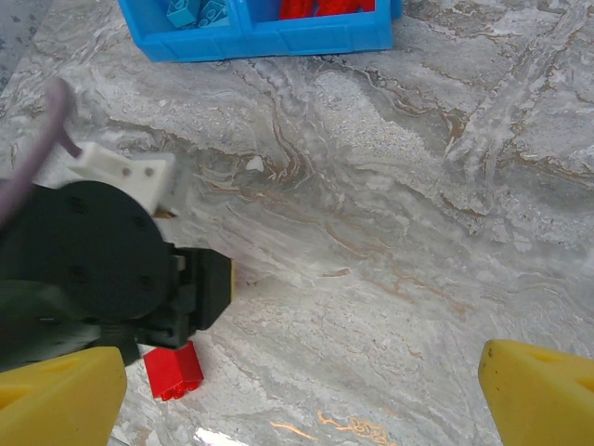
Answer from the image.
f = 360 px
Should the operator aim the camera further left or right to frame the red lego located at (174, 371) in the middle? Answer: Left
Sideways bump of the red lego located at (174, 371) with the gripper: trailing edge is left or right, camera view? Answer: Right
